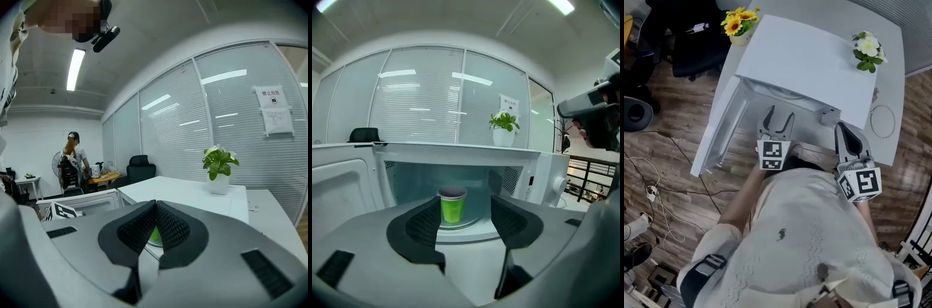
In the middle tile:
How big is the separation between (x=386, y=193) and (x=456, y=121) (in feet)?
3.213

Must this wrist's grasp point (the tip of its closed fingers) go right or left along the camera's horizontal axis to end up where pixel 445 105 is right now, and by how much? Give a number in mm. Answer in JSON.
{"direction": "left", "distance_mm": 248}

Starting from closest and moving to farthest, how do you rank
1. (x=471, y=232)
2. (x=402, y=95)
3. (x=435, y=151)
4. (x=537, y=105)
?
(x=435, y=151), (x=471, y=232), (x=402, y=95), (x=537, y=105)

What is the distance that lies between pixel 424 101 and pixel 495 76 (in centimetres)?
103.8

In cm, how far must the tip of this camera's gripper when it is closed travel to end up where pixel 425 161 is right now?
9.7

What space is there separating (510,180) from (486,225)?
15.1 cm

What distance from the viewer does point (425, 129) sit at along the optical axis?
0.948m

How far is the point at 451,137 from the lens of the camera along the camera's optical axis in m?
1.026

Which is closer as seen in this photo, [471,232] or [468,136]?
[471,232]

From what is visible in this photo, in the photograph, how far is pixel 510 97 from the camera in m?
1.127

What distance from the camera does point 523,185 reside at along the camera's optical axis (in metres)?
0.183

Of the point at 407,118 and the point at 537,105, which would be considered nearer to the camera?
the point at 407,118

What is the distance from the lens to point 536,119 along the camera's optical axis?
1.351 metres

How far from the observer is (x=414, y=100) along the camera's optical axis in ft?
2.843

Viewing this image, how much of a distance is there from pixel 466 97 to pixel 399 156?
110.1 cm

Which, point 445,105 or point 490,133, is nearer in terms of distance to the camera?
point 445,105

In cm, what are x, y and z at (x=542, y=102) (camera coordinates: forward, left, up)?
(136.7, -154.7, 104.0)

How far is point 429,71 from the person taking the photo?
844 mm

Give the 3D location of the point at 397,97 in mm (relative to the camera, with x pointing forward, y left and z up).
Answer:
(813, 804, 659)

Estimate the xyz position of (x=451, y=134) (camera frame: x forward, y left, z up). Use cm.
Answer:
(102.0, 16.9, 21.8)

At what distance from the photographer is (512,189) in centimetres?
20.1

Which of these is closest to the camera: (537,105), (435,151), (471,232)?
(435,151)

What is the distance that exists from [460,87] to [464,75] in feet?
0.707

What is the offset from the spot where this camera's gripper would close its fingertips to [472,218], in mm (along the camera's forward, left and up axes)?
(129, -11, -144)

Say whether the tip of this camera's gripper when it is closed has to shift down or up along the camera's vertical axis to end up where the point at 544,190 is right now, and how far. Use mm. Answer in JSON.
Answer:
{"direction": "down", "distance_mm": 32}

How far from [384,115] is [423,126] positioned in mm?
522

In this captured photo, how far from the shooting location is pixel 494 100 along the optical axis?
107.8 centimetres
